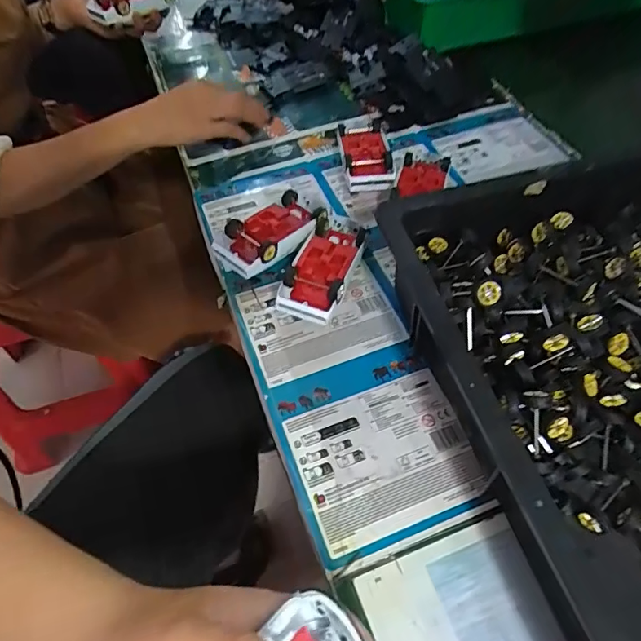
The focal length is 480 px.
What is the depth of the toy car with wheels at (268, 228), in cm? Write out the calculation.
Opposite edges: (227, 263), (322, 206)
Actual size ≈ 11.4 cm
Size in the image = sqrt((322 - 227)^2 + (263 - 206)^2) = 111 px
Depth = focal length * actual size / size in the image = 480 * 11.4 / 111 = 49.3 cm
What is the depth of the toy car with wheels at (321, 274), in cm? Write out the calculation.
Opposite edges: (344, 219), (298, 317)
Actual size ≈ 10.5 cm
Size in the image = sqrt((344 - 298)^2 + (317 - 219)^2) = 108 px
Depth = focal length * actual size / size in the image = 480 * 10.5 / 108 = 46.7 cm
